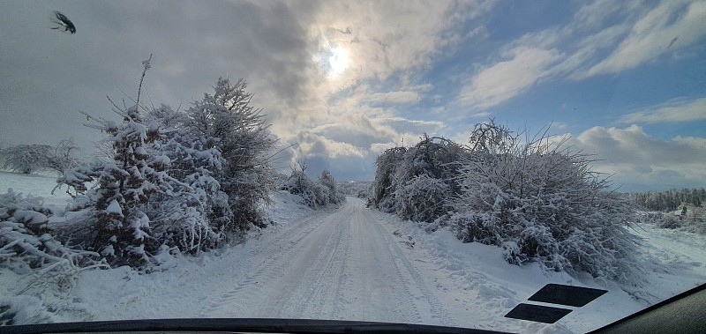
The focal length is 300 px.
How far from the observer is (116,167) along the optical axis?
5.88 m

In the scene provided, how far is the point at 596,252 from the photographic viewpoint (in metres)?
7.46

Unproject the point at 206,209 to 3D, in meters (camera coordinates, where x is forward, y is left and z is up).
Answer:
(8.39, 4.05, -1.17)

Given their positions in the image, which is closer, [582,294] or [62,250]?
[582,294]

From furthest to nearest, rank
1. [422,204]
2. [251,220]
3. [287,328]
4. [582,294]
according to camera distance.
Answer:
[422,204]
[251,220]
[582,294]
[287,328]

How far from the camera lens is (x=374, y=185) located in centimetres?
3125

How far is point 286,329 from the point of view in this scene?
2.54 m

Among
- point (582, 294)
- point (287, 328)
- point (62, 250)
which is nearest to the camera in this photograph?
point (287, 328)

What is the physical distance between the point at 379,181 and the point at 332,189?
1656cm

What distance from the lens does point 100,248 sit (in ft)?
18.9

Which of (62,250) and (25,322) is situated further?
(62,250)

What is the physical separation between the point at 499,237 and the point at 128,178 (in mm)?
9340

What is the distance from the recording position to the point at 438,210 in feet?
54.0

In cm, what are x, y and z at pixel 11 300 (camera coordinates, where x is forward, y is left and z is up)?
(386, 432, -170)

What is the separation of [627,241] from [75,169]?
12727 millimetres

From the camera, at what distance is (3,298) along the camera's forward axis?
3.88 meters

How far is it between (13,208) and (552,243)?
10.8 meters

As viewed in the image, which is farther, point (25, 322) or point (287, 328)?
point (25, 322)

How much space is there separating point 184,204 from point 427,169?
574 inches

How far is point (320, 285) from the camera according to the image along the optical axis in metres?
5.84

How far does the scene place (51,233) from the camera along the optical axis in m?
5.21

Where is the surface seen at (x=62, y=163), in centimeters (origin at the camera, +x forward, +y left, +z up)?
(630, 602, 7)

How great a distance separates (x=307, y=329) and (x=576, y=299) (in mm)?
2757
